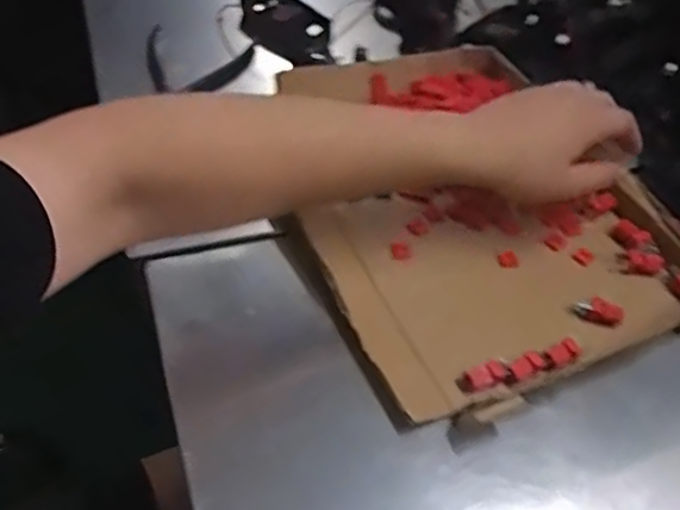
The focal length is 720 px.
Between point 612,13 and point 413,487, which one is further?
point 612,13

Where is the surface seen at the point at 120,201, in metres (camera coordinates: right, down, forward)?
(-0.120, -0.029, 0.387)

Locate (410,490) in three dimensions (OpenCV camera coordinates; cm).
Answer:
(4.2, 14.2, 43.4)

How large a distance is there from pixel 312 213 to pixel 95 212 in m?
0.190

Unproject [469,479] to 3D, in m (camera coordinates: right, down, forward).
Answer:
(0.079, 0.137, 0.440)

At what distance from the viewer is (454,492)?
434 mm

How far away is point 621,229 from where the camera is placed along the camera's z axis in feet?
1.869

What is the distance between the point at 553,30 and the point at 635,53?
0.256 ft

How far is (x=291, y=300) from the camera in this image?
51.3cm

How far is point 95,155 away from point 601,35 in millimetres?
517

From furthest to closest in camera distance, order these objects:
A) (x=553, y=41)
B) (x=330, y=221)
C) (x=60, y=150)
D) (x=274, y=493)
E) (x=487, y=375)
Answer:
(x=553, y=41) → (x=330, y=221) → (x=487, y=375) → (x=274, y=493) → (x=60, y=150)

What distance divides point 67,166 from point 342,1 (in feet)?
1.673

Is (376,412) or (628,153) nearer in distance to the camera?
(376,412)

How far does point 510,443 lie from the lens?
0.454m

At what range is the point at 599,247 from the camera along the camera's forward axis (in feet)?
1.855

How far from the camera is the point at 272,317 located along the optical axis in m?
0.504

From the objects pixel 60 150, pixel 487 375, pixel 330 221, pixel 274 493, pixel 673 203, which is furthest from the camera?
pixel 673 203

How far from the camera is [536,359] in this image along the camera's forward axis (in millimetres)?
485

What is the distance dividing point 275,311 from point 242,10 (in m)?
0.376

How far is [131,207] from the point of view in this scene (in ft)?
1.286

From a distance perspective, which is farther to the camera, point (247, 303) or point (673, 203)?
point (673, 203)

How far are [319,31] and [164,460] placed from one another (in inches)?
17.67

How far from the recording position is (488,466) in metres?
0.445
